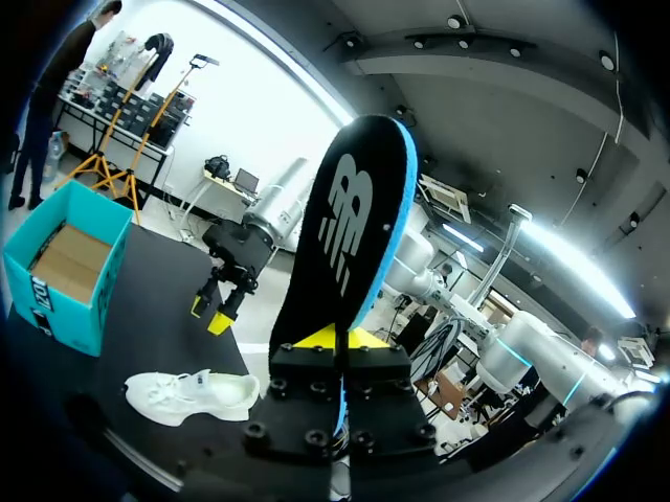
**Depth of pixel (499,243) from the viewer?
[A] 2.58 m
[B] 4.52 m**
B

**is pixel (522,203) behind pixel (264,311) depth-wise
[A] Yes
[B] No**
A

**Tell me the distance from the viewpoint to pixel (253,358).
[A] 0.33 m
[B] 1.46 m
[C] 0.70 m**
B

